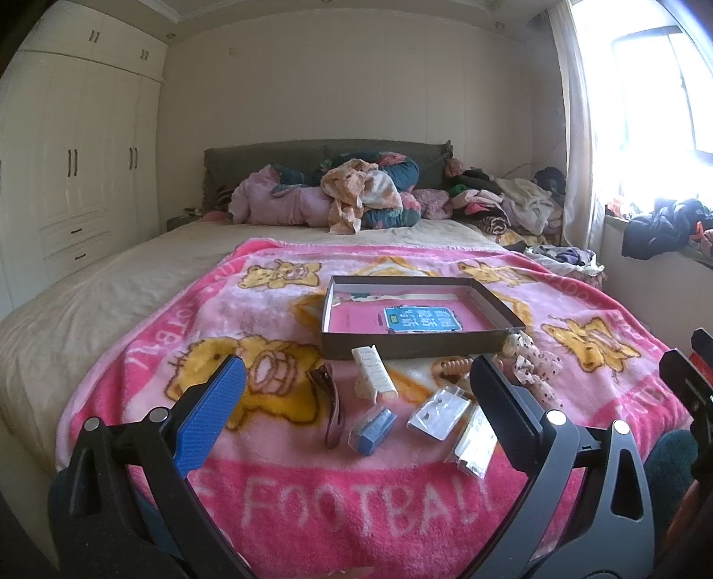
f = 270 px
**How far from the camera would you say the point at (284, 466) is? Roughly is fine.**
20 centimetres

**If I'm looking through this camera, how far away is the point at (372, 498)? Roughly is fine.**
18 centimetres

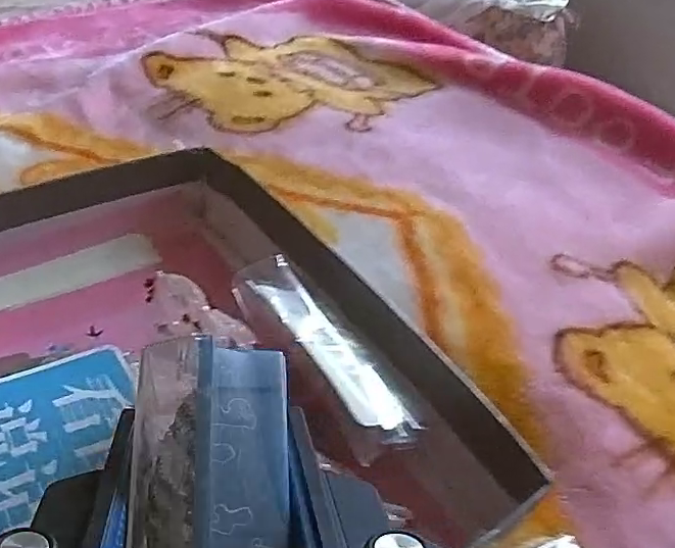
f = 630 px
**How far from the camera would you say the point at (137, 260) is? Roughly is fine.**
28 centimetres

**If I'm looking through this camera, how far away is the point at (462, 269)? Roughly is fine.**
30 centimetres

